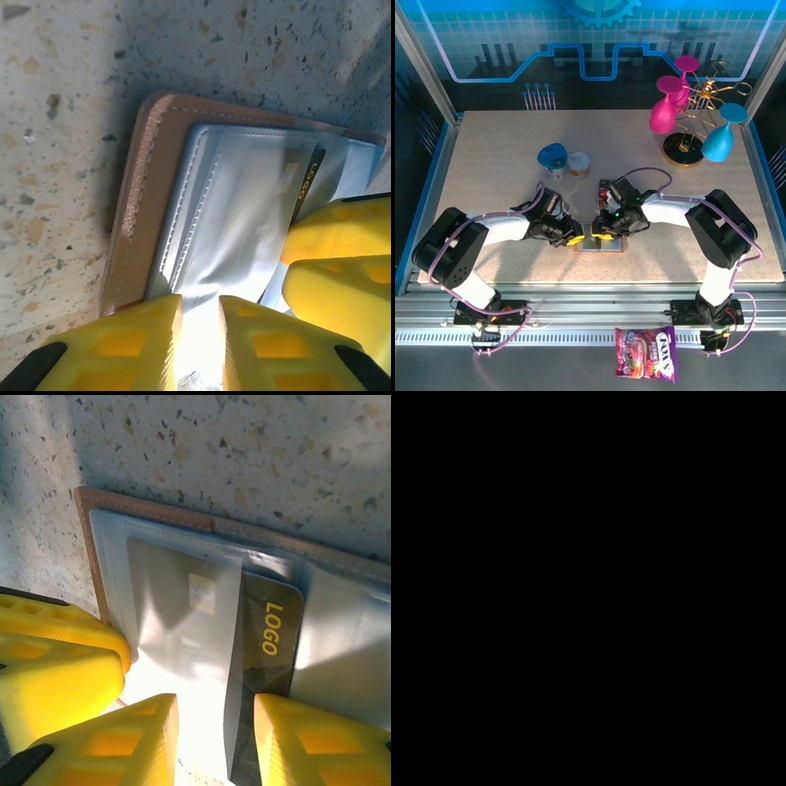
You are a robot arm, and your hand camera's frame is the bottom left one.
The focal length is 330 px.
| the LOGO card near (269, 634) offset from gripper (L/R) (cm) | 1.3 to the right |
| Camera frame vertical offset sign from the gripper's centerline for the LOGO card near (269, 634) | up |
